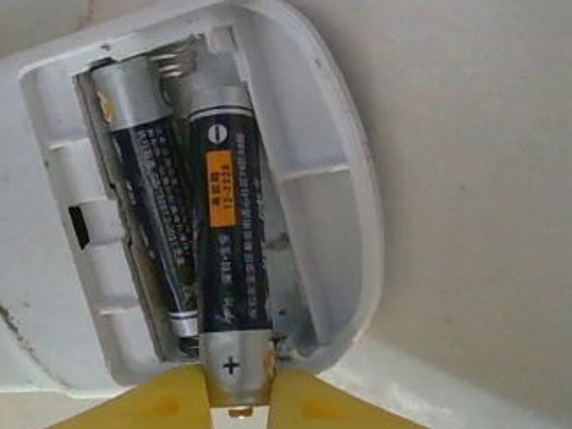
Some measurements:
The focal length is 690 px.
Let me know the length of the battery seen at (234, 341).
4.2 centimeters
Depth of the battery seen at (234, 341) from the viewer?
8.9 centimeters
